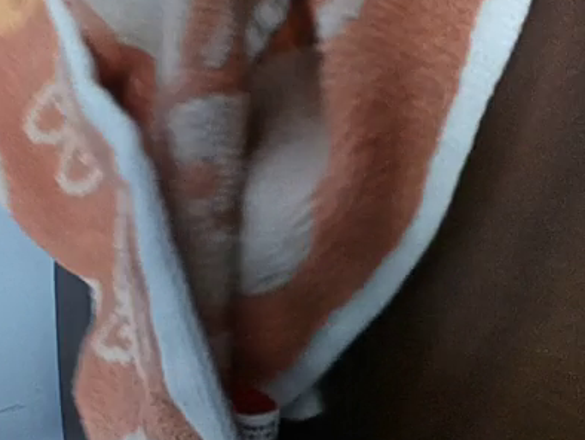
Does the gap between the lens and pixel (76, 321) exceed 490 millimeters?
No
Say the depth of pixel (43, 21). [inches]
I'd estimate 3.9 inches.
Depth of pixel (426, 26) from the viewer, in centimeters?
It's about 7.2 centimeters away.
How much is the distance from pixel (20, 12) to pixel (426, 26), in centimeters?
Just about 9.2 centimeters.
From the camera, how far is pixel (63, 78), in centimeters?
Its depth is about 10.1 centimeters.
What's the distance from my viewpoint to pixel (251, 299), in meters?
That's 0.083 meters.
